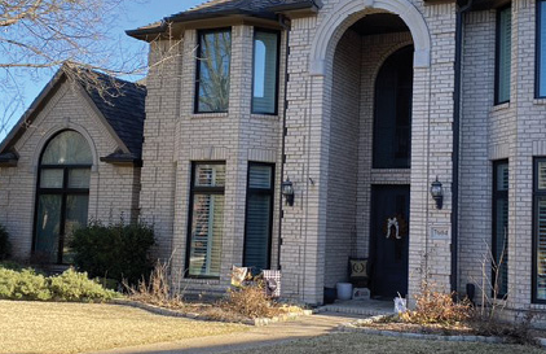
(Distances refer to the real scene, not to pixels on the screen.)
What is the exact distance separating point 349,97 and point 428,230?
387 centimetres

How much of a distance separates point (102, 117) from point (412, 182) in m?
8.01

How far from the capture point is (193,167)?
14668 millimetres

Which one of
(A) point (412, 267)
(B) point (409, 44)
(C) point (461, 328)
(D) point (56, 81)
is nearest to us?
(C) point (461, 328)

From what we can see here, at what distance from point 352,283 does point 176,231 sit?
152 inches

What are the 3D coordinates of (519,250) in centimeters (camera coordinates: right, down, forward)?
(413, 124, 1106)

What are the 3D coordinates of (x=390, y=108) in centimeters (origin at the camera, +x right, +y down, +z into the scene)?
(259, -151, 1475)

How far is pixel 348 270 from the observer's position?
46.8ft

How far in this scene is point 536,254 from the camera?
11.0 m

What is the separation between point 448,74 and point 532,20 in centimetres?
174

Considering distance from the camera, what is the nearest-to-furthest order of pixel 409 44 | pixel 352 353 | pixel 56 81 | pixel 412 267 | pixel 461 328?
pixel 352 353 < pixel 461 328 < pixel 412 267 < pixel 409 44 < pixel 56 81

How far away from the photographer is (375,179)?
14602 millimetres

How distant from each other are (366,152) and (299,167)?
6.77 ft

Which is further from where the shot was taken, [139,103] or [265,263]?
[139,103]

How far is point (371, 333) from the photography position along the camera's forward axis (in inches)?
382

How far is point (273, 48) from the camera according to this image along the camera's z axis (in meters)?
14.6

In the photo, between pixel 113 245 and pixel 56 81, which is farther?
pixel 56 81

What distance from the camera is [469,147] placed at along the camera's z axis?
12.3 m

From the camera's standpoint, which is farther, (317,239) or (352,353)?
(317,239)

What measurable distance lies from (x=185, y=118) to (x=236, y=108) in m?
1.26

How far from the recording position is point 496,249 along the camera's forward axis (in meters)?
11.8

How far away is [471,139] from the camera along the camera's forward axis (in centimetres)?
1225

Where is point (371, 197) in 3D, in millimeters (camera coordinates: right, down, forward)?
(2157, 449, 14604)
